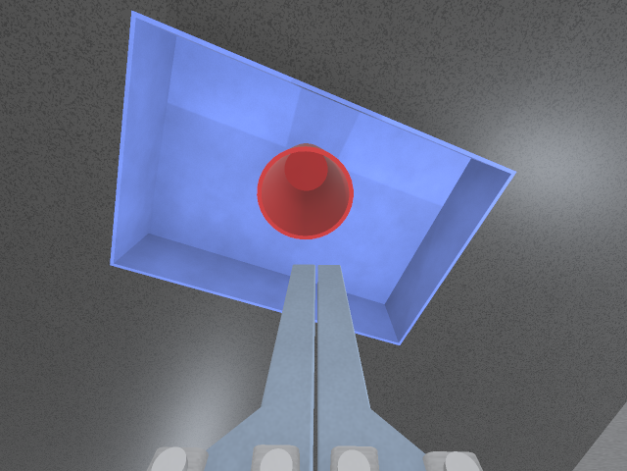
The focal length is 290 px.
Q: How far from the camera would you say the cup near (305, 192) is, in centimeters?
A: 27.2 cm
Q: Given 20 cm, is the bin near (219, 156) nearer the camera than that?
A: nope
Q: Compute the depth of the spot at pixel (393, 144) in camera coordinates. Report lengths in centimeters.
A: 26.3 cm
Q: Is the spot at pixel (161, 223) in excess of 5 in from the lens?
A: yep
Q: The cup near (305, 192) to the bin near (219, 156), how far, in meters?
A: 0.084 m
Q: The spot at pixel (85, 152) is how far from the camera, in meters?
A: 0.264 m
